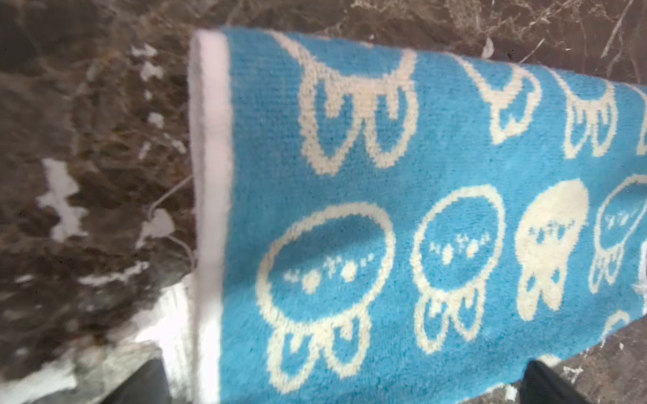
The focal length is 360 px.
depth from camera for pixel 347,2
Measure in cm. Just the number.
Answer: 11.7
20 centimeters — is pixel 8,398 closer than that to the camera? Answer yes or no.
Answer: Yes
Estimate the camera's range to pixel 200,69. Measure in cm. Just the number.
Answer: 8.1
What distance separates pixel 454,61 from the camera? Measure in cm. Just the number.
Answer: 11.5
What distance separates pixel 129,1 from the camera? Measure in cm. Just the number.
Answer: 9.3
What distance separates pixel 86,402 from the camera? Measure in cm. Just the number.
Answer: 11.5
